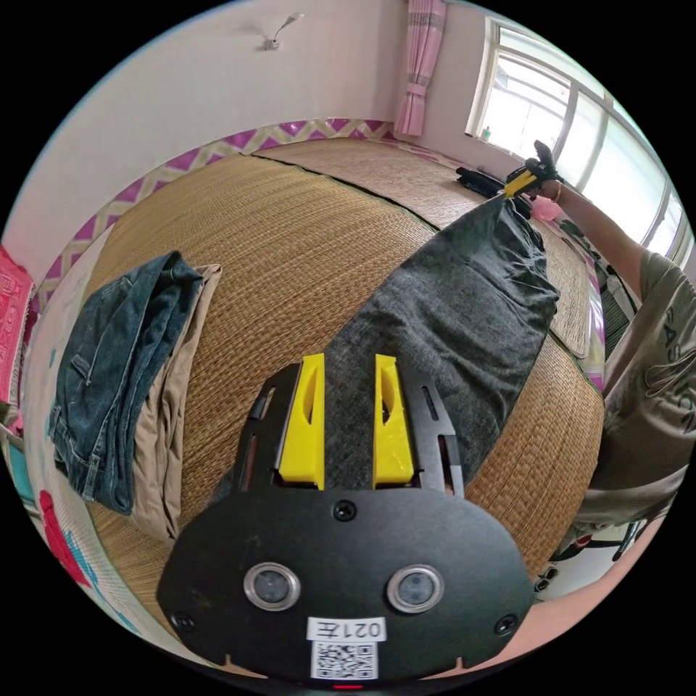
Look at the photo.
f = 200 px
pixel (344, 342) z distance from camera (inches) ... 9.1
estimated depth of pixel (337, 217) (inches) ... 14.2
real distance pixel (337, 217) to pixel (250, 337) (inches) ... 11.9
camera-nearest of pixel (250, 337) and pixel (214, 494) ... pixel (214, 494)
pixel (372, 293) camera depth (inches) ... 10.6
